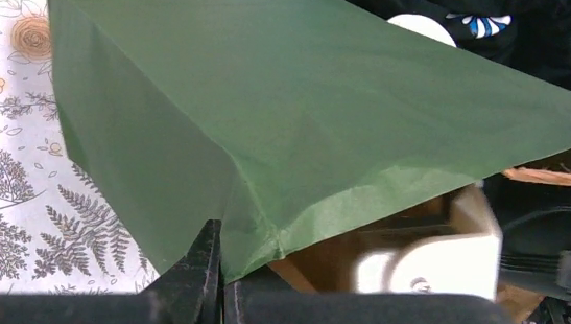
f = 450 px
pixel [29, 204]–pixel [385, 263] distance (mm): 279
estimated depth of pixel [513, 198] (mm): 193
greater camera distance (pixel [524, 203], pixel [29, 204]): pixel [29, 204]
camera-nearest of pixel [385, 263] and pixel [88, 262]: pixel [385, 263]
lens-to-pixel [38, 56] distance (mm): 341
Euclidean distance pixel [88, 262] to pixel [38, 56] (mm): 170
pixel [47, 222] depth value (mm): 318
spatial distance pixel [513, 198] to pixel [47, 222] (mm): 299
